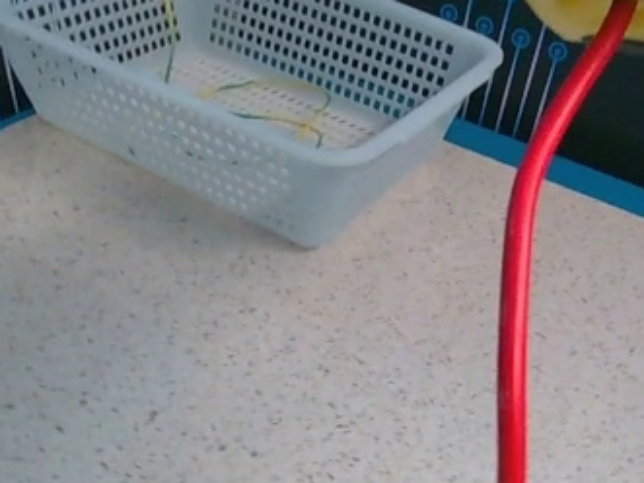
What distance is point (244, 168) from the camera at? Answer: 52.0 cm
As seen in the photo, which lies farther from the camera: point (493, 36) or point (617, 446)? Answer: Point (493, 36)
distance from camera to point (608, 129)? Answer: 68.2 cm
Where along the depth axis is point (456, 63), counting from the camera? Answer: 64.1 cm
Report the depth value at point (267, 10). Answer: 73.2 cm
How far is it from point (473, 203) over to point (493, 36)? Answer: 18.0 cm
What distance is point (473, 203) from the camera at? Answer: 62.2 cm
